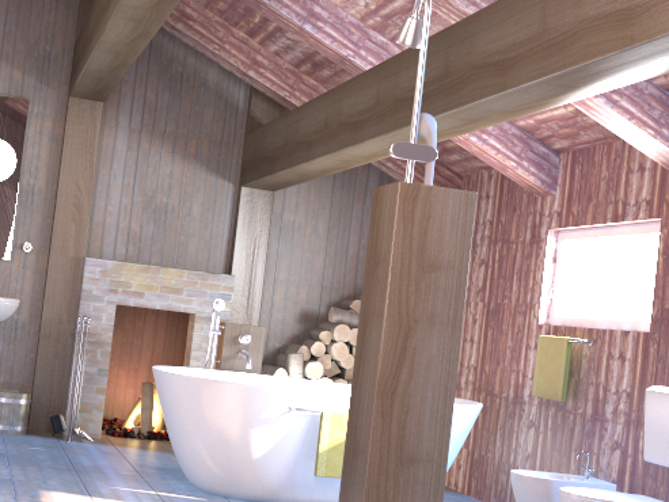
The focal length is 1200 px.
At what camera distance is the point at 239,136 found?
30.1 feet

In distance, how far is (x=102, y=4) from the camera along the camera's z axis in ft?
22.3

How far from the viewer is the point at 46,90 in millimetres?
8762

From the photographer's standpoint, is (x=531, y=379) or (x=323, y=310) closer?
(x=531, y=379)

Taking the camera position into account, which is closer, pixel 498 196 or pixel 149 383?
pixel 498 196

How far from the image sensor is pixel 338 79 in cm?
834

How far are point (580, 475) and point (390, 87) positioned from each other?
2.40m

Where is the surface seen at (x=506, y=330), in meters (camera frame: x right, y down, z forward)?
(1.10, 0.51, 7.86)

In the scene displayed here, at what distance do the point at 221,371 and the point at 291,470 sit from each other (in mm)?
1151

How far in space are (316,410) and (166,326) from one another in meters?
3.95

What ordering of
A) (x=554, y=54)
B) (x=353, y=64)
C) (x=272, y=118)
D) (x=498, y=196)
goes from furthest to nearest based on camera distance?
(x=272, y=118) → (x=498, y=196) → (x=353, y=64) → (x=554, y=54)

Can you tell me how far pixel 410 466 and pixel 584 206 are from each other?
3.67m

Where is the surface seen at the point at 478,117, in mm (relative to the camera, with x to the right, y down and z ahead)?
(616, -576, 5273)

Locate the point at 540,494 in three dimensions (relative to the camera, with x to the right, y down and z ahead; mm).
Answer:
(1041, 1237, 6207)

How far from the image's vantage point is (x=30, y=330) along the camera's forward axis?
8.68 m

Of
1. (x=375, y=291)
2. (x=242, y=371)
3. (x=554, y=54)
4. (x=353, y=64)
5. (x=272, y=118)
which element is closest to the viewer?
(x=375, y=291)

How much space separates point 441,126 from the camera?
560 cm

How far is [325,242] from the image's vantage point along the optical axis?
937cm

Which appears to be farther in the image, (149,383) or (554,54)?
(149,383)

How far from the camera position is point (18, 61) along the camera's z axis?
343 inches

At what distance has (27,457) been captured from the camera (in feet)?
23.5

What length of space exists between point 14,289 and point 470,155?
11.2ft

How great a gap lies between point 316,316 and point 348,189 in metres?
1.03
